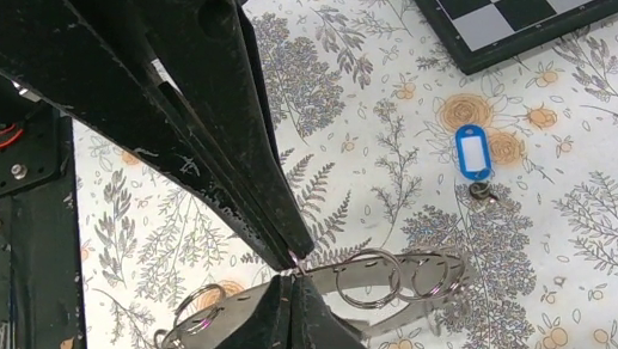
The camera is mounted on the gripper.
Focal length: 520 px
Can you measure the surface at (124, 34) to the surface at (19, 111)?
(1) 9 inches
(2) 18 inches
(2)
Can you measure the surface at (507, 194) to the surface at (561, 126)?
(1) 5 inches
(2) 3 inches
(3) 2 inches
(4) 8 inches
(2)
Can you measure the surface at (72, 5) to the surface at (264, 317)?
(1) 2 inches
(2) 3 inches
(2)
Where along the depth axis is the surface at (264, 317), counting from the camera?
(1) 4 inches
(2) 2 inches
(1)
Looking at this photo, would you say the surface at (507, 194) is nearer to the camera than the surface at (124, 34)?
(1) No
(2) Yes
(1)
Which is closest to the camera between the surface at (72, 5) and the surface at (580, 163)?
(1) the surface at (580, 163)
(2) the surface at (72, 5)
(2)
